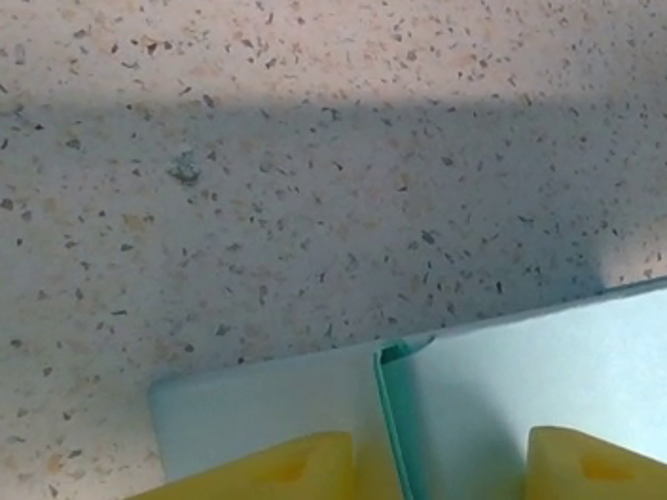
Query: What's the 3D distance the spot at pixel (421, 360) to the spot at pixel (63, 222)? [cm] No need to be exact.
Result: 11 cm
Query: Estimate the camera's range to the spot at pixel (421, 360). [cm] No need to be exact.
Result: 9 cm
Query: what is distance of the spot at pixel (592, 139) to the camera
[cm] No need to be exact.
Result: 26 cm
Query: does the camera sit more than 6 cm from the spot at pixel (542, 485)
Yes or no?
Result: Yes
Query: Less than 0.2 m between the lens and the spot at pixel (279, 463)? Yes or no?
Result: Yes
